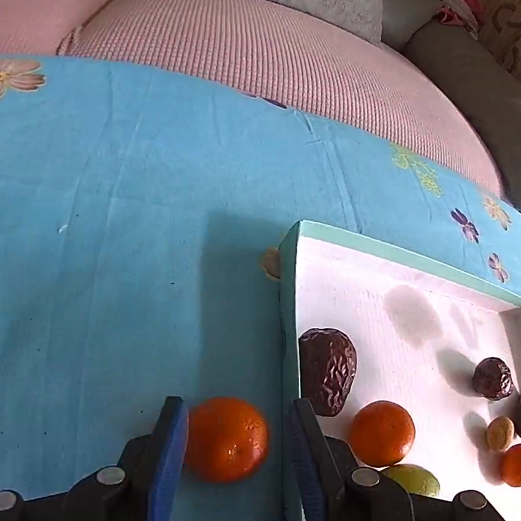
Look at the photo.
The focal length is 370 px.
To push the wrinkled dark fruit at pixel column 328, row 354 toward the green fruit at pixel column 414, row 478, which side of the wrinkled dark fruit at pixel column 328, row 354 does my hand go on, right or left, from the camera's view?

Left

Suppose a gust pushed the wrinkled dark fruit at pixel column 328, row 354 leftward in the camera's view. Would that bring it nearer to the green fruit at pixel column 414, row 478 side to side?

No

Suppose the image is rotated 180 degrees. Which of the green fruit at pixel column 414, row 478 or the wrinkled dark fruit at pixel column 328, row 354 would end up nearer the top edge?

The green fruit

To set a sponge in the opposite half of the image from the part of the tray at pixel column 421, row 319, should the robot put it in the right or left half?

Left

